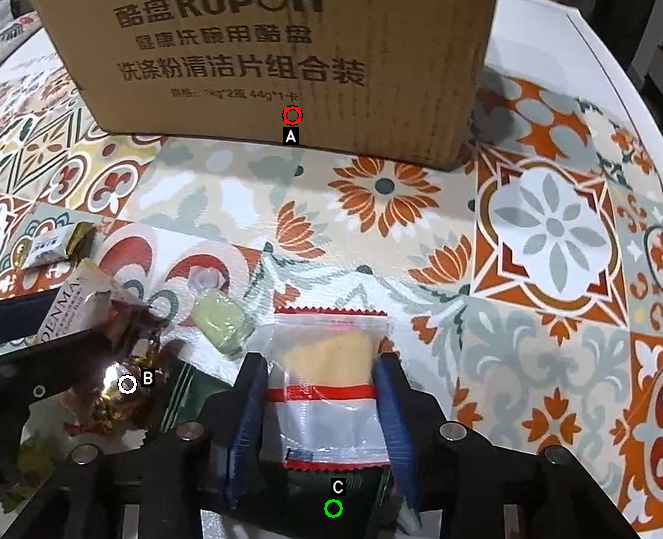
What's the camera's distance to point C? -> About 100 mm
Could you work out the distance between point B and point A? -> About 140 mm
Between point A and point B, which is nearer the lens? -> Point B
